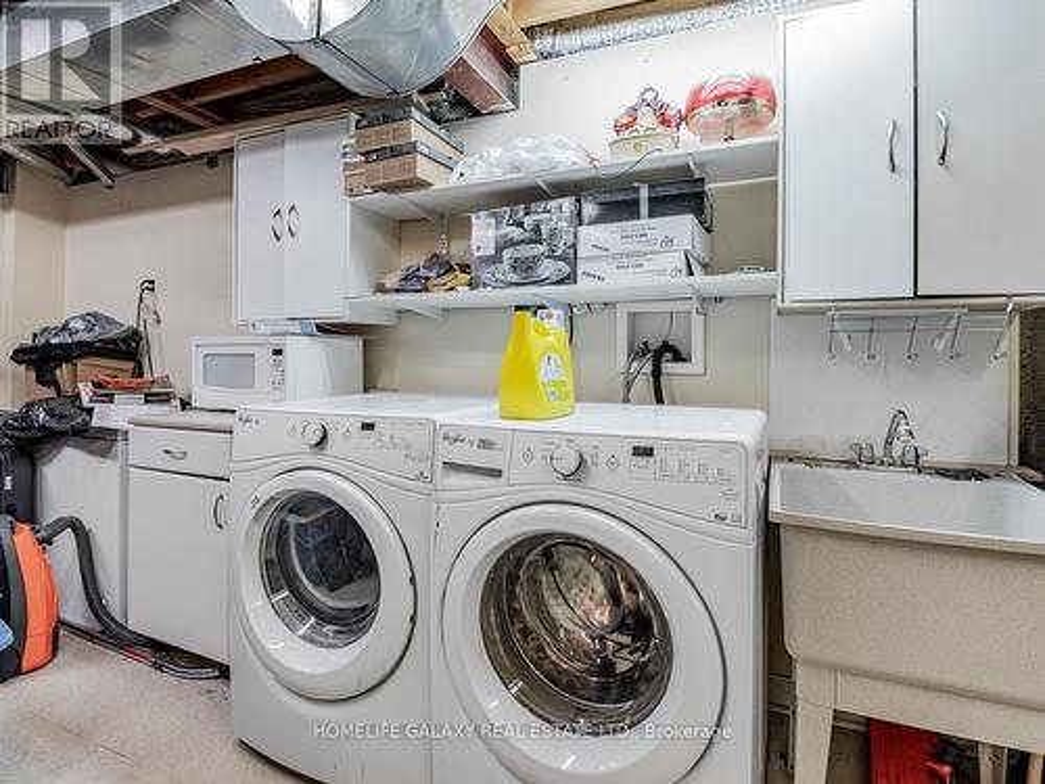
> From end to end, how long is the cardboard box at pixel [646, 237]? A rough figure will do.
1 foot.
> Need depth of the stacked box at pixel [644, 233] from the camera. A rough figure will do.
6 feet.
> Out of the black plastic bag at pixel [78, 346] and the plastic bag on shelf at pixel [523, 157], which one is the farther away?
The black plastic bag.
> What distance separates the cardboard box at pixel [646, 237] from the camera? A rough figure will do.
6 feet.
